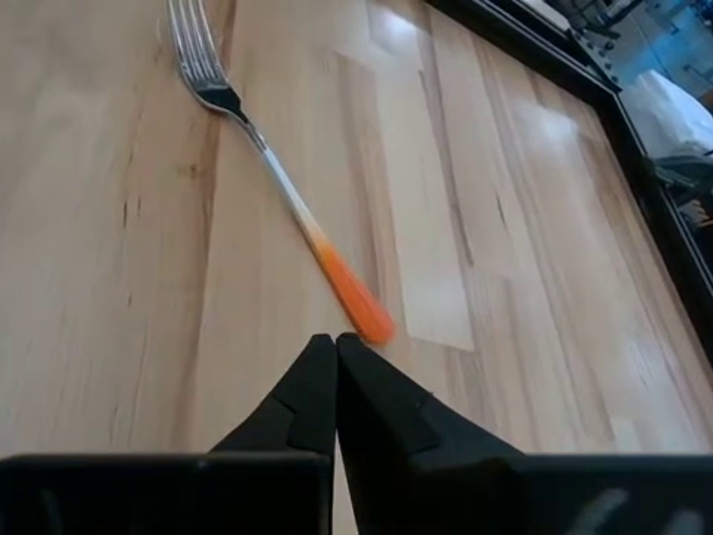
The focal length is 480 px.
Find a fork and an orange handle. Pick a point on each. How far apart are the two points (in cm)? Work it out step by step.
Fork: at (199, 66), depth ~ 22.1 cm
Orange handle: at (372, 320), depth ~ 20.1 cm
Offset in the image plane ~ 13.7 cm
Depth offset = 22.1 - 20.1 = 2.0 cm
Distance = sqrt(offset in the image plane**2 + depth offset**2) = sqrt(13.7**2 + 2.0**2) = 13.8 cm
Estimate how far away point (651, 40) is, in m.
3.955
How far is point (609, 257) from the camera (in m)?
0.349
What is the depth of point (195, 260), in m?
0.174
